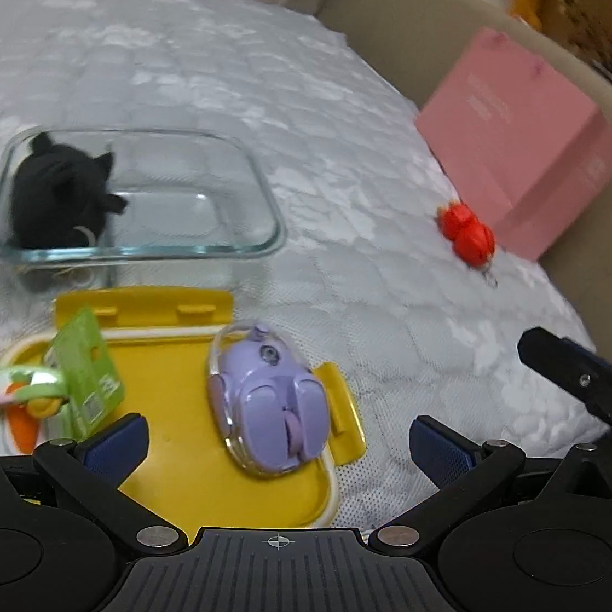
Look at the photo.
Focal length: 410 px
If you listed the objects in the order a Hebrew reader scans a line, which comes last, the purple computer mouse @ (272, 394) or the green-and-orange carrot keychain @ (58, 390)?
the green-and-orange carrot keychain
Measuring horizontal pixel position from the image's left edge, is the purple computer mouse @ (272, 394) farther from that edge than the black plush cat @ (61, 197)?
yes
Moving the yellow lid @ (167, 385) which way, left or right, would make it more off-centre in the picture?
left
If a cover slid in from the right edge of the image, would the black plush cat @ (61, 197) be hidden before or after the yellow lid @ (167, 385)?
after
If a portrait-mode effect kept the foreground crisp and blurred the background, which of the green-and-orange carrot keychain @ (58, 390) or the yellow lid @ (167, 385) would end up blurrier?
the yellow lid
